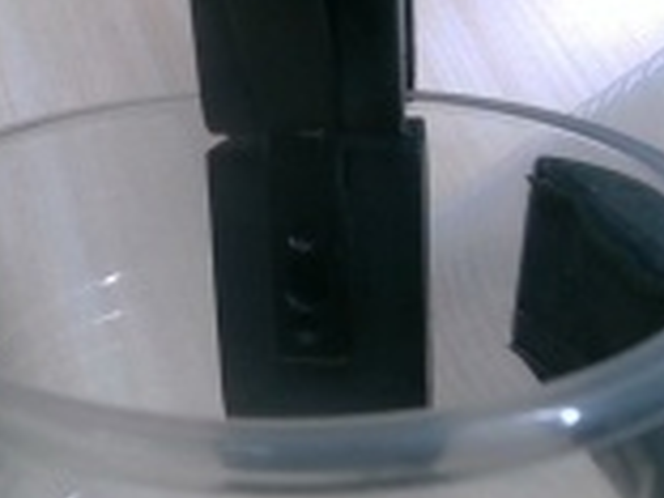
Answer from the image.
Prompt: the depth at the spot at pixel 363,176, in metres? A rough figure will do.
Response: 0.10

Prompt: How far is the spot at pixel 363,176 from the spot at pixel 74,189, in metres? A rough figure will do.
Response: 0.06

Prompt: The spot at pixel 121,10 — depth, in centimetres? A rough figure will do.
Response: 23

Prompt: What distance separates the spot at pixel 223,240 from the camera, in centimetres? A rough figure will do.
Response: 10

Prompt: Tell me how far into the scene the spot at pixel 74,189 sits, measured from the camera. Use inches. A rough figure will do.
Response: 5

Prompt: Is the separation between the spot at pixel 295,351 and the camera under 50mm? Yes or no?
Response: no

